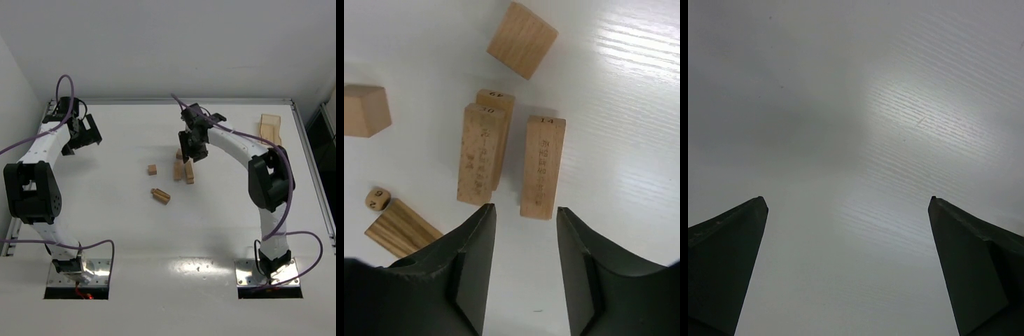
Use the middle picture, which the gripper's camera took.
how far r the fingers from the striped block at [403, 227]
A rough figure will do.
Looks like 15cm.

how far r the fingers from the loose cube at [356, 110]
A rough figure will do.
Looks like 14cm.

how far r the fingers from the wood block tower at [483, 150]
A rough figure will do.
Looks like 6cm.

